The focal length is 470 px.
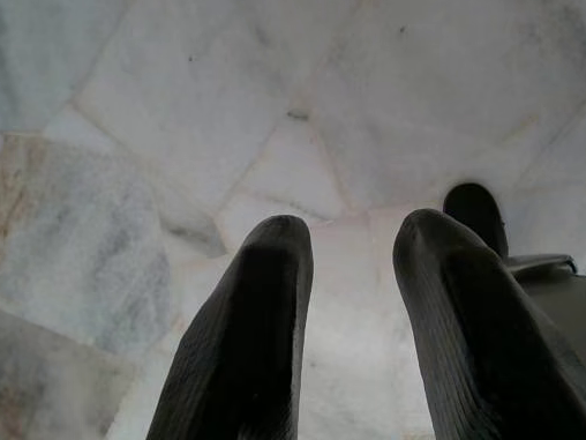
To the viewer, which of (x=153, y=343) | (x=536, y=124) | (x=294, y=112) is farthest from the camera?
(x=153, y=343)

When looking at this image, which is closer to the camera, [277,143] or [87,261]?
[277,143]

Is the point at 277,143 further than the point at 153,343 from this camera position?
No

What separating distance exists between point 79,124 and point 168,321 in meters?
0.36

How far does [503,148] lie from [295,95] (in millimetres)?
295

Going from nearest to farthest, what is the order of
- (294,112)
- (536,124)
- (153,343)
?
(536,124)
(294,112)
(153,343)

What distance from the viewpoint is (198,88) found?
0.72 m

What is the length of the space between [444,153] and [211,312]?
0.60 m

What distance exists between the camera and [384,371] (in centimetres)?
67.5

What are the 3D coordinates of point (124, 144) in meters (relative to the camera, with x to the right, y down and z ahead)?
(-0.271, -0.121, 0.772)

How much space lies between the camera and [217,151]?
720 mm

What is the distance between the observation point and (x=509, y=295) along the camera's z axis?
6.5 centimetres

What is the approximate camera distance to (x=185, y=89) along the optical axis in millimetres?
727

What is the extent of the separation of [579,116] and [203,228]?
55.0 centimetres

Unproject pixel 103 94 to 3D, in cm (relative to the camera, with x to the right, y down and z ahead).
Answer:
(-30.8, -20.5, 77.6)

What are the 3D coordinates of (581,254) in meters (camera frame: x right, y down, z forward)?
(0.375, 0.045, 0.591)

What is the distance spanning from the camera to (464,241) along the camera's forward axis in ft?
0.26

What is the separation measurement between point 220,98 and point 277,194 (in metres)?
0.17

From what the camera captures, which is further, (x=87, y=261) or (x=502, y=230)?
(x=87, y=261)

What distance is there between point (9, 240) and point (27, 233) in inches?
1.65

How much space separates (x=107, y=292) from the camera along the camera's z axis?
809mm

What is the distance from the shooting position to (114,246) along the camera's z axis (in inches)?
31.30

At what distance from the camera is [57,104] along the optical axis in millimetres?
808
